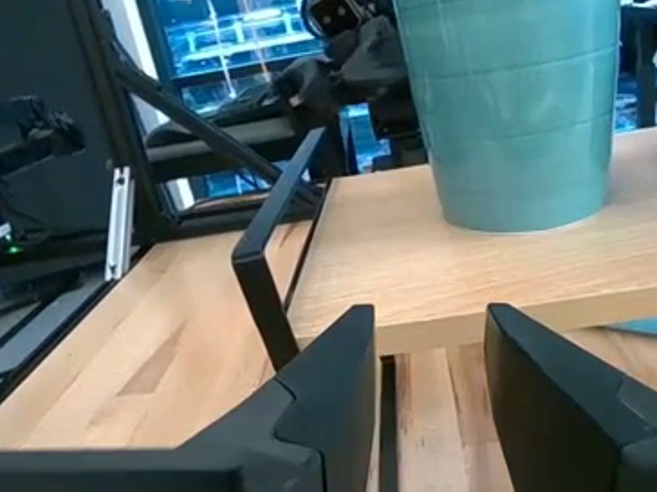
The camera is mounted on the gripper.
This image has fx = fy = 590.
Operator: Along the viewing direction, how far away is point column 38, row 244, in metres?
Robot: 0.857 metres
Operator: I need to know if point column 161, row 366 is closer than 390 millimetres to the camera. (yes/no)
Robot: No
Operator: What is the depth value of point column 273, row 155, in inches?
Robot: 43.3 inches
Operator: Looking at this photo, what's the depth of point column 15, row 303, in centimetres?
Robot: 303.0 centimetres
